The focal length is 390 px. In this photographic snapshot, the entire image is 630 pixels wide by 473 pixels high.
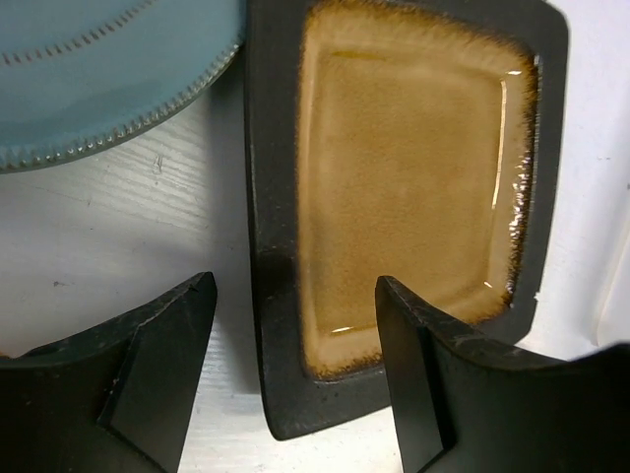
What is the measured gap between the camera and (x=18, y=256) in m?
0.12

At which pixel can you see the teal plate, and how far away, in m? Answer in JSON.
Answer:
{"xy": [89, 69], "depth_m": 0.110}

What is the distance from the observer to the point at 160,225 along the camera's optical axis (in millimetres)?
141

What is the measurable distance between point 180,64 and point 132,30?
0.02m

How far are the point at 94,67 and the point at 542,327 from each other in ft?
1.10

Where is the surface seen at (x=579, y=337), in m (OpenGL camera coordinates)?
(0.241, -0.086, -0.339)

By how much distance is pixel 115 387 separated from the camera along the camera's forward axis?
7.6 cm

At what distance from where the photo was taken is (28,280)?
122 millimetres

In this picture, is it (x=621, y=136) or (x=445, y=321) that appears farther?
(x=621, y=136)

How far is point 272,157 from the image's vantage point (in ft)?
0.45

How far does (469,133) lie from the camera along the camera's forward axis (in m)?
0.21

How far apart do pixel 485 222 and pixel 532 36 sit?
101mm

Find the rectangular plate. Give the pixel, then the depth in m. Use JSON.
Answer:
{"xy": [404, 187], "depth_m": 0.192}

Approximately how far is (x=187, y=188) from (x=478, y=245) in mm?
172

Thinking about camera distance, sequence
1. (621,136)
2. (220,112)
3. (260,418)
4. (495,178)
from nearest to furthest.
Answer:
(220,112) → (260,418) → (495,178) → (621,136)

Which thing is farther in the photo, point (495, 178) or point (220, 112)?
point (495, 178)

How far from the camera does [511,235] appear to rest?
23.3 cm

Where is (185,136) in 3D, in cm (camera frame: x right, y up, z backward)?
(-4.5, 3.8, -14.1)

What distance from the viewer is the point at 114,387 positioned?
0.08 m
